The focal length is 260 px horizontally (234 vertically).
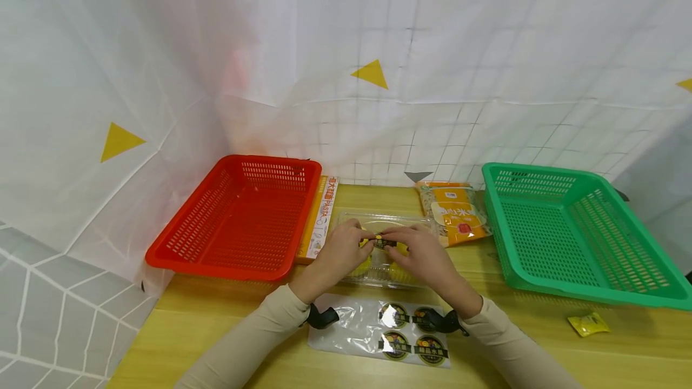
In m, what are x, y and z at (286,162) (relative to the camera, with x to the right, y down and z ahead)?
(-0.136, -0.097, 0.668)

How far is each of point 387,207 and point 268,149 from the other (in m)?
0.350

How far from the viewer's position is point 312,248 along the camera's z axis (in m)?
0.543

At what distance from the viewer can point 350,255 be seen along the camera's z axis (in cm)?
40.6

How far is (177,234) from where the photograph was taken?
51.5 centimetres

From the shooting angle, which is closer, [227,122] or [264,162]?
[227,122]

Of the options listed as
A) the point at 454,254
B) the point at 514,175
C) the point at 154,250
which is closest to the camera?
the point at 154,250

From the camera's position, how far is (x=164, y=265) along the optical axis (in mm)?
443

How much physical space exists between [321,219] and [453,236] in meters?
0.303

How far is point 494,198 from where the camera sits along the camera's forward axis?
547mm

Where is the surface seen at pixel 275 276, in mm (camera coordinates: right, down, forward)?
(-108, 151, 437)

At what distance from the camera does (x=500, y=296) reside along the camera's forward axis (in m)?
0.501

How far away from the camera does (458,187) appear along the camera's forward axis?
69.0 centimetres

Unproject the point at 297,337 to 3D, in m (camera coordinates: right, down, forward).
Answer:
(-0.072, 0.274, 0.450)

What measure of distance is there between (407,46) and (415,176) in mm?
358

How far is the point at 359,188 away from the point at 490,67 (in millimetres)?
420

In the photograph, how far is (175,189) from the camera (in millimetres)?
503

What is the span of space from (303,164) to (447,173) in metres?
0.387

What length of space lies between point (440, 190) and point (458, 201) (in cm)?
5.5

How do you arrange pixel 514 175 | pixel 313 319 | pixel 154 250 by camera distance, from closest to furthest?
pixel 313 319 → pixel 154 250 → pixel 514 175

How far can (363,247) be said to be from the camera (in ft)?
1.475

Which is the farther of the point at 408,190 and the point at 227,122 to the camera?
the point at 408,190
